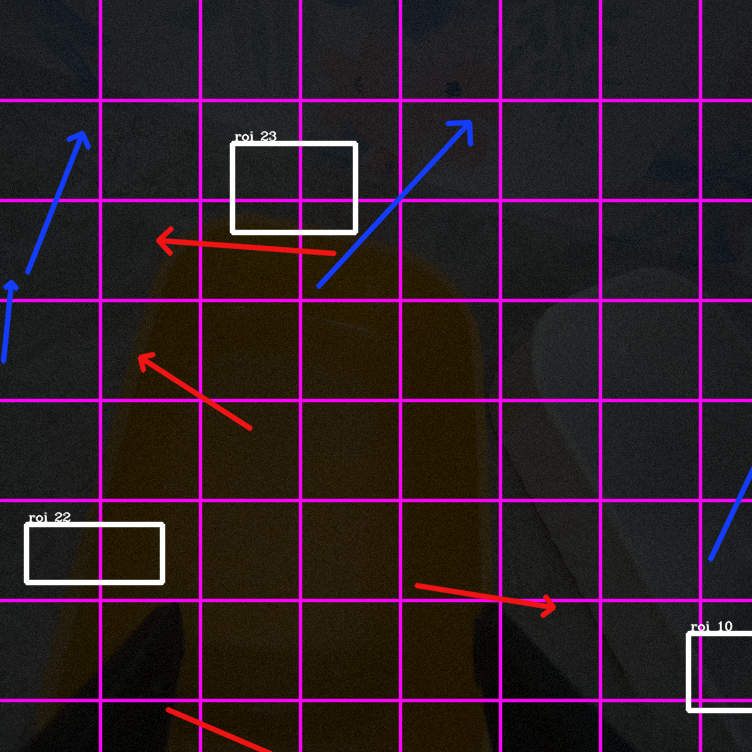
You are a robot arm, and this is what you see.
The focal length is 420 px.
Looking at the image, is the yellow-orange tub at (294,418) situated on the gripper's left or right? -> left
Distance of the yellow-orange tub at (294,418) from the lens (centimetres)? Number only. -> 25.2
